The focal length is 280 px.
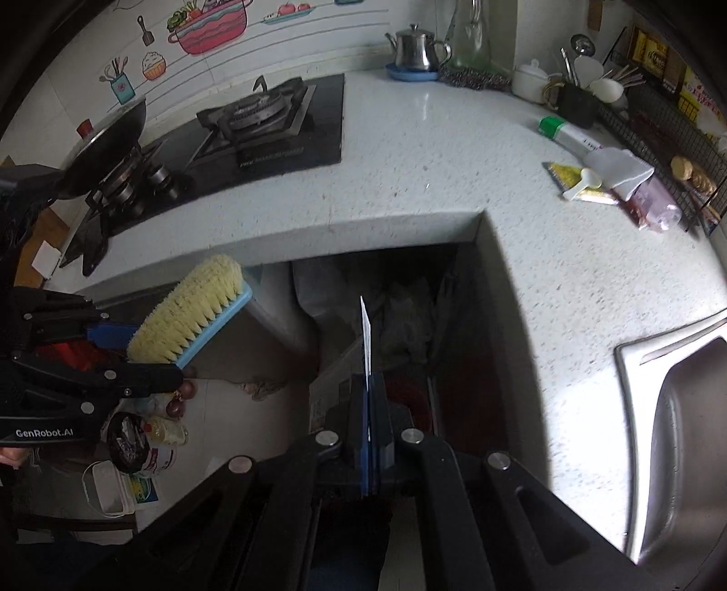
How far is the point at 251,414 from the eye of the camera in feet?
3.093

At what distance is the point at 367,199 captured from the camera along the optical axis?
25.3 centimetres

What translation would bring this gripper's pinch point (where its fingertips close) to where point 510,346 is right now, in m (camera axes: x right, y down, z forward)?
(0.110, -0.010, 0.063)

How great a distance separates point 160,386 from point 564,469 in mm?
264

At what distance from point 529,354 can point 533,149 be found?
301 millimetres

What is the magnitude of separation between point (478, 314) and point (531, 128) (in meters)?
0.331

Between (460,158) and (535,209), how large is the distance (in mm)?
107

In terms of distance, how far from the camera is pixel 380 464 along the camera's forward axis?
0.235 feet

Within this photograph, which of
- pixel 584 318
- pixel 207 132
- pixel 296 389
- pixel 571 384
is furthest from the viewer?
pixel 296 389

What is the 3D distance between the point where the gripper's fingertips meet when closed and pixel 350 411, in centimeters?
3.6

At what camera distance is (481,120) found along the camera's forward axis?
0.320 metres

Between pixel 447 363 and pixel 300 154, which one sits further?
pixel 447 363

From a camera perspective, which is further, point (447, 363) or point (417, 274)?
point (417, 274)

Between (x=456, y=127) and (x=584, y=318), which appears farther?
(x=456, y=127)

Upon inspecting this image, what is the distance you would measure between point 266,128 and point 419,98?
263 millimetres

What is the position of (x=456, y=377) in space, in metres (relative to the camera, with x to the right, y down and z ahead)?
(0.167, 0.120, 0.480)

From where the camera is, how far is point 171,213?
29.4 centimetres

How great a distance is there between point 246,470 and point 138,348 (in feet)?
0.419

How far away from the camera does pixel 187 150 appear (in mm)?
370

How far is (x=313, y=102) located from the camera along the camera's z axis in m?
0.374

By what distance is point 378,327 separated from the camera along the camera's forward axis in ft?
2.512

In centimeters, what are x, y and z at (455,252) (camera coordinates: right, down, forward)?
(11.8, -7.9, 34.6)

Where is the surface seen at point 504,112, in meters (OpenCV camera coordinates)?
(0.237, -0.345, 0.337)

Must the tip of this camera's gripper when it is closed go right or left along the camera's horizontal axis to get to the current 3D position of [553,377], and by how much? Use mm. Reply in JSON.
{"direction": "right", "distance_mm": 134}

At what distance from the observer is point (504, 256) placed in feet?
0.689

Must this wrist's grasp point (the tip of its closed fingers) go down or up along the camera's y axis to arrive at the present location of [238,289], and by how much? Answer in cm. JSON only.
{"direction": "up", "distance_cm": 5.1}

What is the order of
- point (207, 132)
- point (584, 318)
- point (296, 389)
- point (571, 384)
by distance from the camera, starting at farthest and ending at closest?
point (296, 389) > point (207, 132) > point (584, 318) > point (571, 384)
